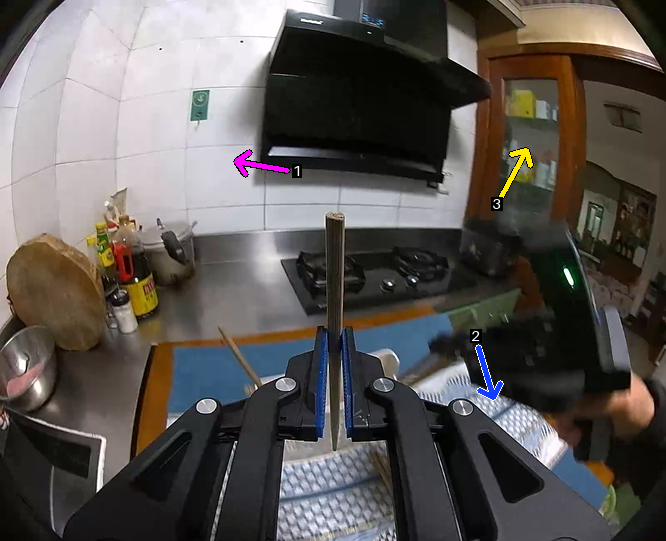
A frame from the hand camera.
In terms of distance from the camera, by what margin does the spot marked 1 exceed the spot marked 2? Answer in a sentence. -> The range offset of the spot marked 1 beyond the spot marked 2 is 48.0 centimeters.
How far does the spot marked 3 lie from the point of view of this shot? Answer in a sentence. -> The distance from the camera to the spot marked 3 comes out to 100.6 centimeters.
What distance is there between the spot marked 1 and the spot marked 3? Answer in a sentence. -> The 3D distance between the spot marked 1 and the spot marked 3 comes to 145.9 centimeters.
